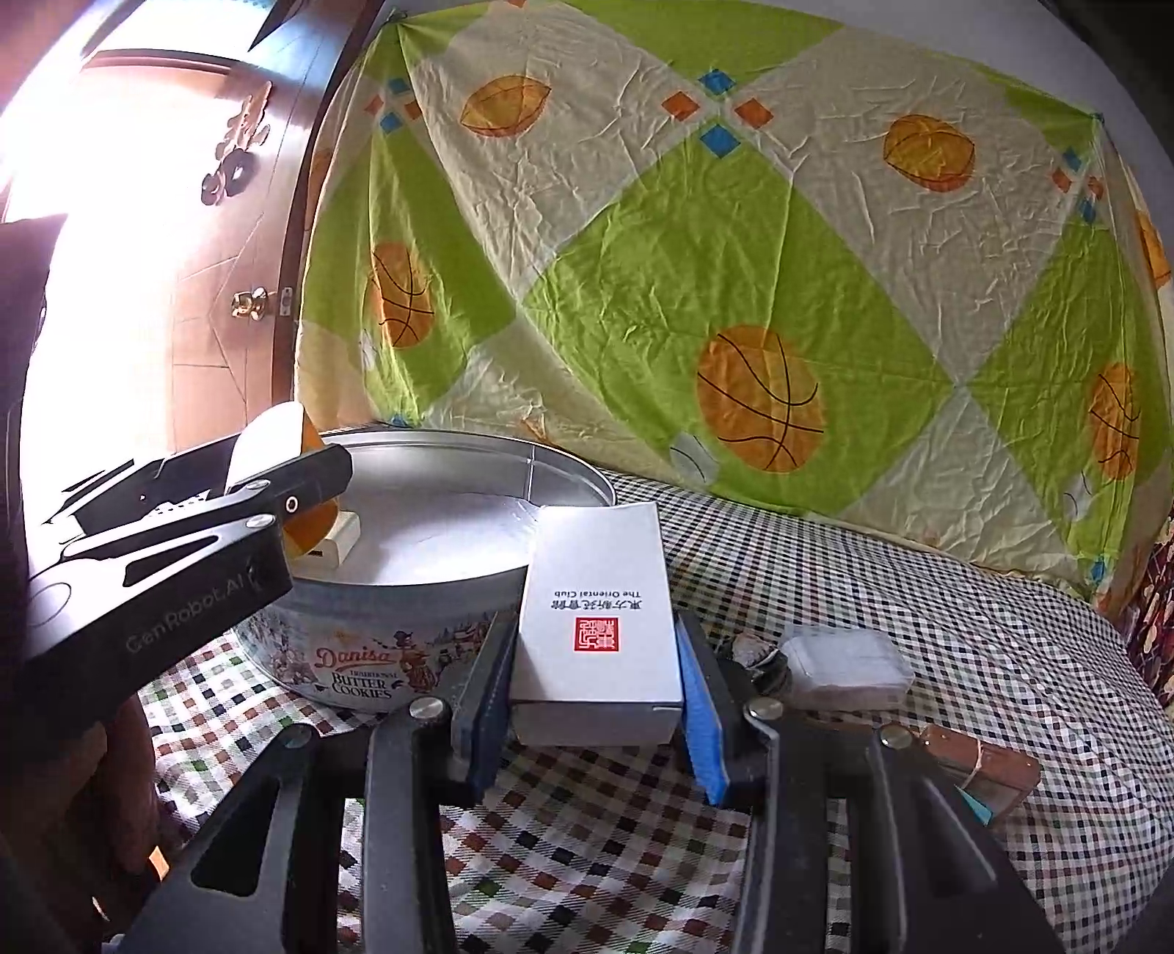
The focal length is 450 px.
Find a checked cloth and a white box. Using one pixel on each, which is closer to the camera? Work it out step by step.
Checked cloth: at (585, 849), depth ≈ 12.4 cm
White box: at (596, 674), depth ≈ 9.9 cm
Depths: 9.9 < 12.4
Closer: white box
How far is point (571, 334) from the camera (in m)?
0.52
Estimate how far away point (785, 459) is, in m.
0.48
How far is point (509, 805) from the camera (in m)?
0.14
